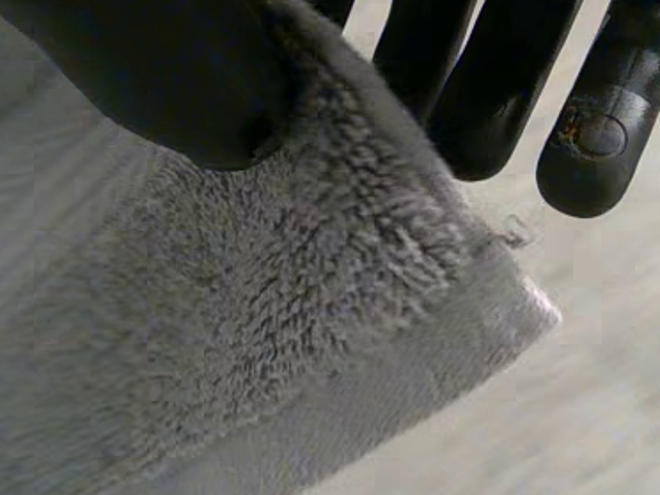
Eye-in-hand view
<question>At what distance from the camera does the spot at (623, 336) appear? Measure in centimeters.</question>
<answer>Estimated at 54.2 cm.</answer>
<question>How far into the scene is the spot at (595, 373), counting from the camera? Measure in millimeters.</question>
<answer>Close to 539 mm.</answer>
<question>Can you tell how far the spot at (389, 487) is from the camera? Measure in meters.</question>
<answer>Approximately 0.526 m.</answer>
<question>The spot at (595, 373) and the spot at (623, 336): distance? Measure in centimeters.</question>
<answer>Straight line: 3.7 cm.</answer>
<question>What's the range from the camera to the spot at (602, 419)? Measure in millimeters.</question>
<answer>The spot at (602, 419) sits about 535 mm away.</answer>
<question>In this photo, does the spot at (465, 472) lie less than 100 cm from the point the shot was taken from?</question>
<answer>yes</answer>
